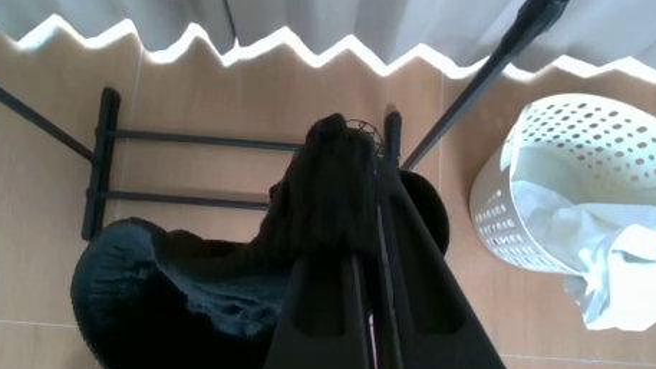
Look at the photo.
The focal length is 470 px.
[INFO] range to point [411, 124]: 1288 millimetres.
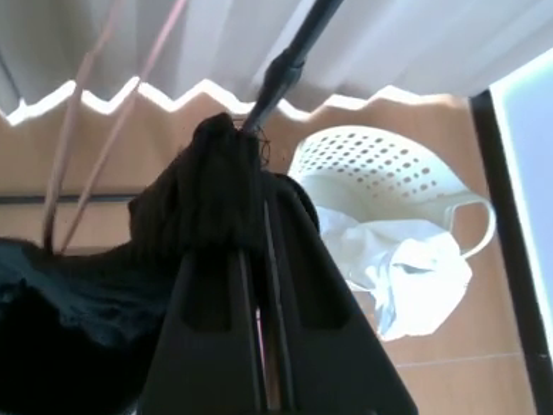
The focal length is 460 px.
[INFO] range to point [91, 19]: 897 millimetres.
